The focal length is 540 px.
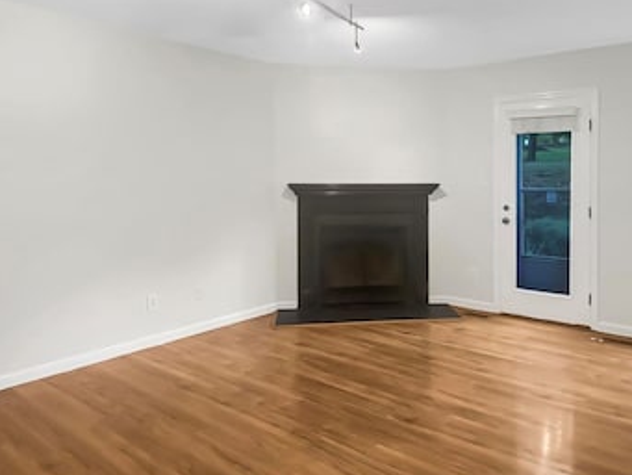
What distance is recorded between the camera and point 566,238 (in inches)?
188

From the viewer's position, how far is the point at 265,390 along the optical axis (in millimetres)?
3495

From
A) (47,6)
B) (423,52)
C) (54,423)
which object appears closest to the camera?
(54,423)

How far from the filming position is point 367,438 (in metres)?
2.77

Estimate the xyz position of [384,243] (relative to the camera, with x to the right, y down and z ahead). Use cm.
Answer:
(72, 6, 550)

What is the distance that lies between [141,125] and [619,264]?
4.06 meters

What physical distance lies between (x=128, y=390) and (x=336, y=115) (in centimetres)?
320

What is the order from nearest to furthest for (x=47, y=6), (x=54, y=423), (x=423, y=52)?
1. (x=54, y=423)
2. (x=47, y=6)
3. (x=423, y=52)

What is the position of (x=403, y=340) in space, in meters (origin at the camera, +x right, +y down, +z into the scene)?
(0.74, 0.85, 4.47)

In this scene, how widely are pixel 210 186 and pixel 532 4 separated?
2.98 m

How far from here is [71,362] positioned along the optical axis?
13.3ft

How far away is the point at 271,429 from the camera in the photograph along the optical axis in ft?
9.63

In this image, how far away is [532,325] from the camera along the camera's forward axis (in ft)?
15.7

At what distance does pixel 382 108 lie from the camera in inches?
218

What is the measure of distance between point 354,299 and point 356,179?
1.23 meters

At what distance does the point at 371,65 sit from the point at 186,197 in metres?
2.21

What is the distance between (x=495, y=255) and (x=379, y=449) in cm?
309

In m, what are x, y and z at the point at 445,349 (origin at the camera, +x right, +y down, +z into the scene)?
(1.02, 0.87, 4.17)

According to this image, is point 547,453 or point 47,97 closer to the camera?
point 547,453

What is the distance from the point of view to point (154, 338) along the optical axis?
15.0ft

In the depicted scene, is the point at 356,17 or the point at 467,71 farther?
the point at 467,71

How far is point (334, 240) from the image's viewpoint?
17.9 feet

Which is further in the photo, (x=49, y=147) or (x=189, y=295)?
(x=189, y=295)
